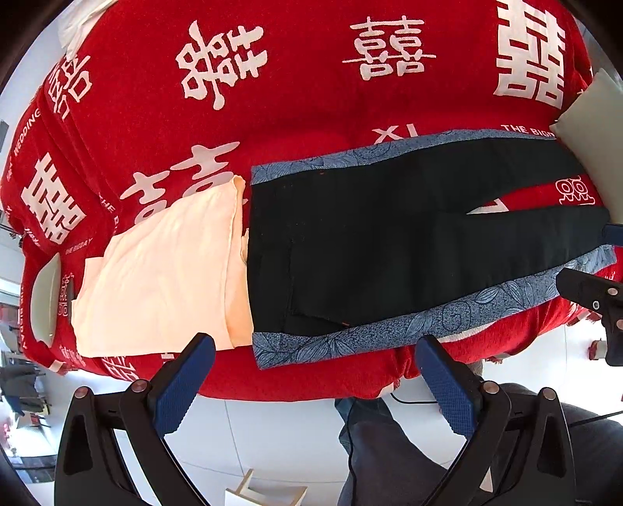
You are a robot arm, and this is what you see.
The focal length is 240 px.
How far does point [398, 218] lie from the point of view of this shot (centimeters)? 34.7
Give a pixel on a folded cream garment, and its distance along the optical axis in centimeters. [164, 273], 41.7 cm
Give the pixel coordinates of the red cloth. [312, 78]
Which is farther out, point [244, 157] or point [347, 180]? point [244, 157]
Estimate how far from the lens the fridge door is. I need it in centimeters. Not in frame
